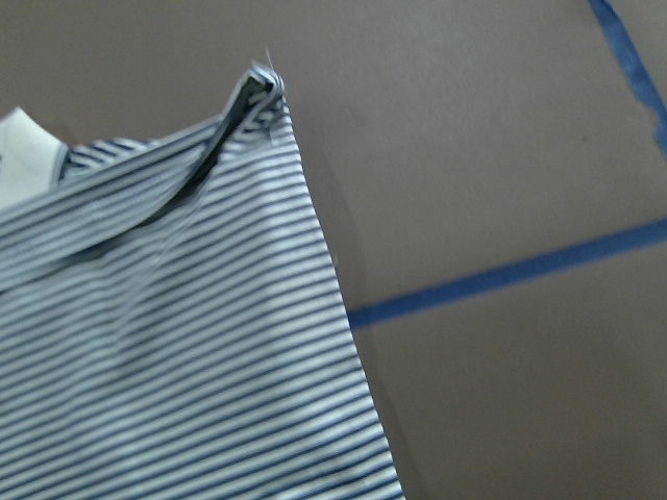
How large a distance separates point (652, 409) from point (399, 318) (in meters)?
0.111

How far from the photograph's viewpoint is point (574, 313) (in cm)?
21.3

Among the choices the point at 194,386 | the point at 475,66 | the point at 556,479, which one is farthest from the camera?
the point at 475,66

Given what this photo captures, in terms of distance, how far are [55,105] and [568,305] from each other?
0.988 ft

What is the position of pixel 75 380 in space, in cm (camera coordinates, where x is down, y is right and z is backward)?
(6.7, -13.1, -24.2)

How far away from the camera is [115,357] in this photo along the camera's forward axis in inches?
9.33

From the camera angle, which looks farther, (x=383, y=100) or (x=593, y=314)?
(x=383, y=100)

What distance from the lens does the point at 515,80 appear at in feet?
0.788

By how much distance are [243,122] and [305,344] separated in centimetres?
11.8

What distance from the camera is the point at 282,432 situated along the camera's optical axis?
0.212 metres

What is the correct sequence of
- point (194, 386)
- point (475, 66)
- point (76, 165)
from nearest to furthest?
point (194, 386) < point (475, 66) < point (76, 165)

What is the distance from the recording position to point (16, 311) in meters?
0.258

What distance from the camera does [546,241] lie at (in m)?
0.221

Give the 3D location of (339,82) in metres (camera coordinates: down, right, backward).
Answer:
(-0.089, 0.002, -0.258)

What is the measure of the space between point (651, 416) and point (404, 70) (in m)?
0.196

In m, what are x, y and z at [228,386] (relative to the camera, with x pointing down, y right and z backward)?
(0.064, -0.049, -0.222)

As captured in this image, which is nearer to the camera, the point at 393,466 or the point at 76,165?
the point at 393,466

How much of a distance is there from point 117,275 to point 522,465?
0.695 ft

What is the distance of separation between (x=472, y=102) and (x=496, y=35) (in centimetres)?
3.9

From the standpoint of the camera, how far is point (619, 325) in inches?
8.20

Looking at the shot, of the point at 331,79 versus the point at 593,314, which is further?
the point at 331,79

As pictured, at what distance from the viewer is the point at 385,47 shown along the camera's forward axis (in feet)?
0.845

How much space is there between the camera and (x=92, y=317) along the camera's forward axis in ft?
0.810
